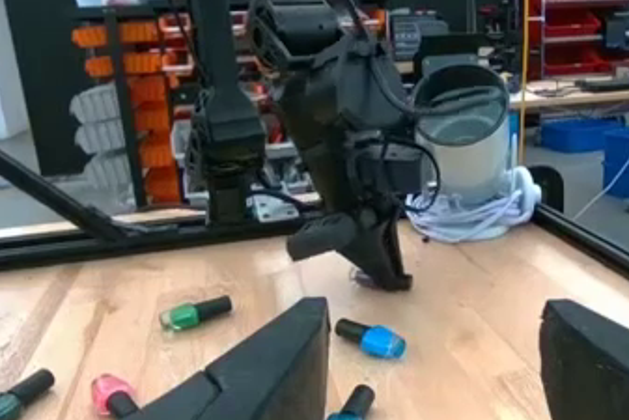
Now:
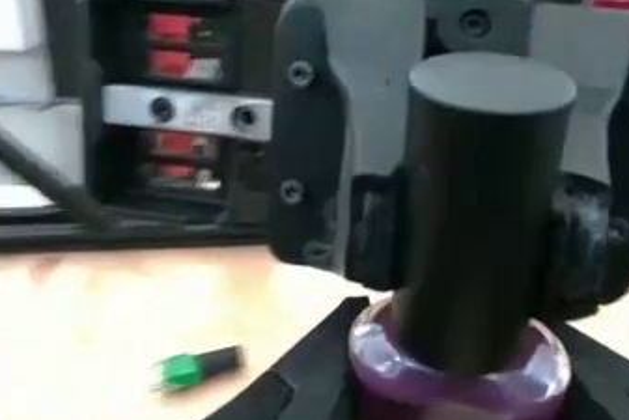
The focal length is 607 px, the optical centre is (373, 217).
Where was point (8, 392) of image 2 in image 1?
[57, 351]
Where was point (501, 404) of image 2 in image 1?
moved
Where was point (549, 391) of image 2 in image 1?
moved
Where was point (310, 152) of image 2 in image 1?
moved
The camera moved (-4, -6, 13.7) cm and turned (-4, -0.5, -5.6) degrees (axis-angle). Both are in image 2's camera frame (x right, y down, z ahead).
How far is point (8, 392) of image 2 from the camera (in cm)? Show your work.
Match in image 1: (57, 351)
Lens distortion: small
Corrected for the turn = (57, 351) rotated by (4, 0.5, 5.6) degrees = (58, 276)
Disparity in y = 276 - 392 = -116 px
Pixels from centre = 276 - 217 = 59 px
Depth = (focal length * move down - pixels from centre * move ahead) / disparity = (607 * (-6) - 59 * 13.7) / (-116) = (-3642 - 808.3) / (-116) = -4450.3 / (-116) = 38.4 cm
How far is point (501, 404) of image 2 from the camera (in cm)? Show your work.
Match in image 1: it moved, so can't triangulate
Depth by eye ≈ 7.3 cm
